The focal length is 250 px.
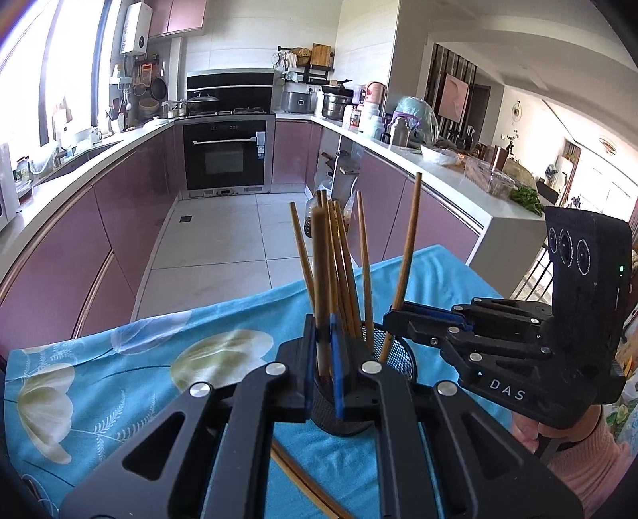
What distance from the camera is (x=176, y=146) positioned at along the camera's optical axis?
5.626 feet

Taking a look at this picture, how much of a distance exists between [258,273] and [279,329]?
1.182 metres

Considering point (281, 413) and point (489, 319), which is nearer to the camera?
point (281, 413)

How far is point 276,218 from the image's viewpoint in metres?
1.967

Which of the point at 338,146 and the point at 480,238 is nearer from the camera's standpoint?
the point at 480,238

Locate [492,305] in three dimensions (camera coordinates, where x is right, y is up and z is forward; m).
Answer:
(0.130, -0.036, 0.151)

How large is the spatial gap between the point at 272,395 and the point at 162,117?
2.686m

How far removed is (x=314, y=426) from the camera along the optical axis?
21.2 centimetres

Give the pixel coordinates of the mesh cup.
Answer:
(399,359)

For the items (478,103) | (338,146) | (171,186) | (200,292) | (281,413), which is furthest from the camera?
(478,103)

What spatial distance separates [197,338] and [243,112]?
7.062 ft

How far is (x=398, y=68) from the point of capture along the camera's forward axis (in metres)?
1.254

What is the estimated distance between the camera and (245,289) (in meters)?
1.320

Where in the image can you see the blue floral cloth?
(120, 379)

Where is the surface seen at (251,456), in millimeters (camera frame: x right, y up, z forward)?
(-17, -47, 42)

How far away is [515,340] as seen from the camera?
124 mm

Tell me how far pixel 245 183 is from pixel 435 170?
1.826m

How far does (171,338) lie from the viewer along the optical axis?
0.255 m

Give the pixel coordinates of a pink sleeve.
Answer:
(578,451)

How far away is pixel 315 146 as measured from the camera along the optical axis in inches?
80.64
